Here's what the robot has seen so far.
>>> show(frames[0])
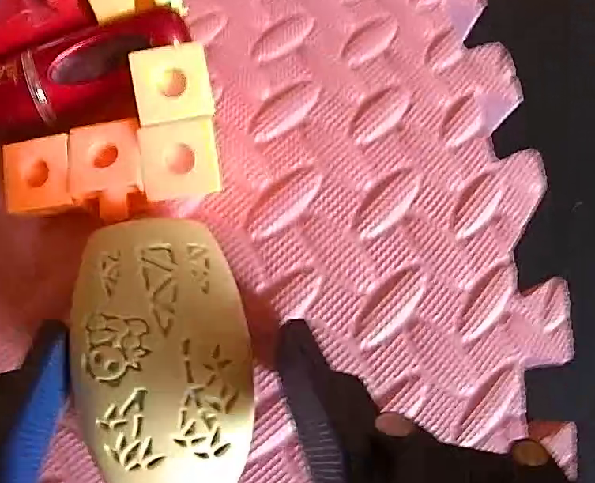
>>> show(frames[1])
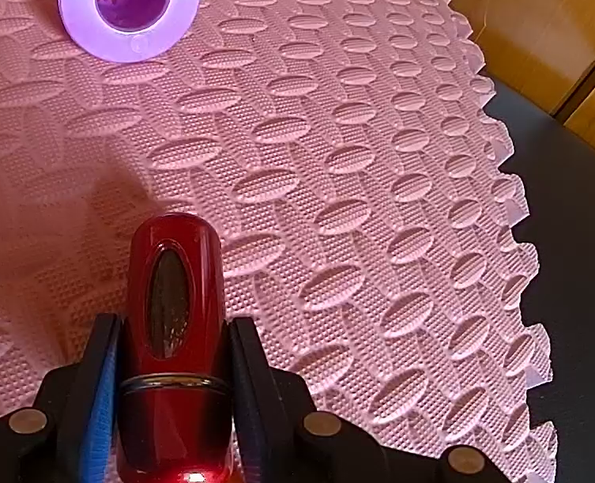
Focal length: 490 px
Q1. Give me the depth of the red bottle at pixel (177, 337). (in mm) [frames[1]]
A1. About 104 millimeters

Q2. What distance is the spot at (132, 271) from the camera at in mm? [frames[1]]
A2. About 114 millimeters

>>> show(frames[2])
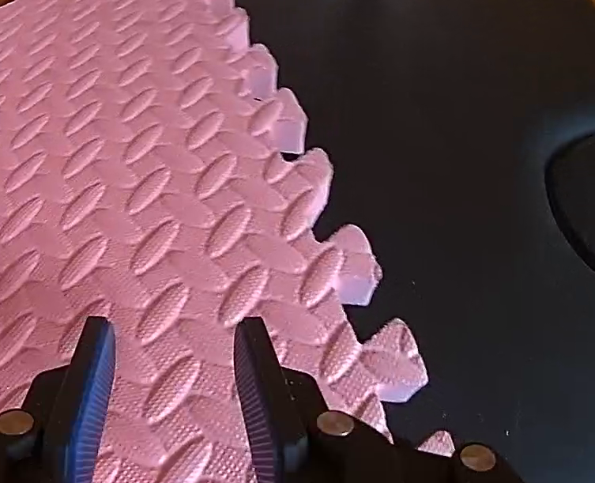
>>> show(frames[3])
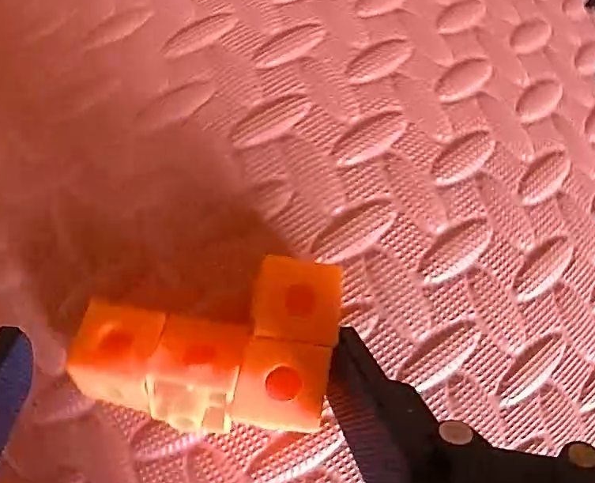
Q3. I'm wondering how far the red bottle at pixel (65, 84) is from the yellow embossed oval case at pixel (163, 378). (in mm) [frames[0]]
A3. About 88 millimeters

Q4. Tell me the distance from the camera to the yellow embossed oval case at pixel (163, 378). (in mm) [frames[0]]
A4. About 97 millimeters

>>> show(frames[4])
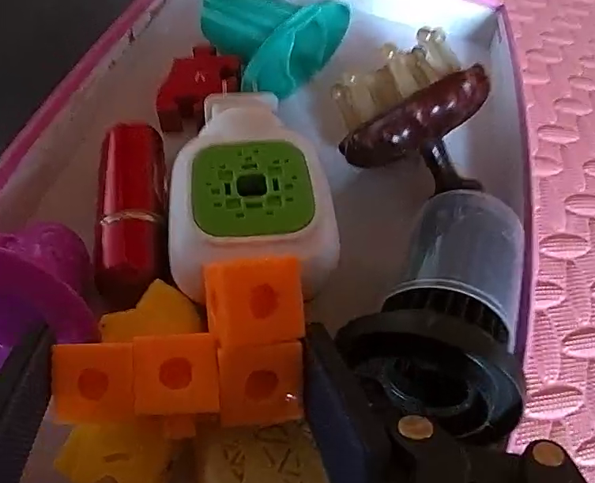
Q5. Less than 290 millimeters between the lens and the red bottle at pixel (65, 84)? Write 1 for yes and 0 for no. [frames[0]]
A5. 1

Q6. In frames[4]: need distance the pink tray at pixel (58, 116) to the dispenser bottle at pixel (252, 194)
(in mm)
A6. About 97 millimeters

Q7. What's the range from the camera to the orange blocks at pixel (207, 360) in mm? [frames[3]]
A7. About 102 millimeters

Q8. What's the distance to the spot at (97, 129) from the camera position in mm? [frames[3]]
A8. About 145 millimeters

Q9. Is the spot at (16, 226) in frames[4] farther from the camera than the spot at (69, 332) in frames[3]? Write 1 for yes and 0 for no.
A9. 1

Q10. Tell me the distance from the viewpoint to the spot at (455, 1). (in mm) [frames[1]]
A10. About 389 millimeters

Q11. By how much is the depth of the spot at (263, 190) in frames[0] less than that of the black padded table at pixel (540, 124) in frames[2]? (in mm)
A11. 149 millimeters

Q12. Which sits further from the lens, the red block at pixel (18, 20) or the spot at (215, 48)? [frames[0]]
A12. The spot at (215, 48)

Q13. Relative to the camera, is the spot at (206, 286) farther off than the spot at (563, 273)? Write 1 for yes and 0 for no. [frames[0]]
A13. 0

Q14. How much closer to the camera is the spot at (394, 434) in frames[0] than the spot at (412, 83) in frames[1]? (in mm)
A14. 180 millimeters

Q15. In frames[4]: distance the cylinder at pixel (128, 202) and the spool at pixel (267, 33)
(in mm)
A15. About 98 millimeters

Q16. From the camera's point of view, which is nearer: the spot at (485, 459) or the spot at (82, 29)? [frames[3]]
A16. The spot at (485, 459)

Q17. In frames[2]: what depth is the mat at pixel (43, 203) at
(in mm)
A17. About 208 millimeters

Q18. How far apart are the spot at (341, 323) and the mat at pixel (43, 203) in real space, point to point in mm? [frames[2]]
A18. About 147 millimeters

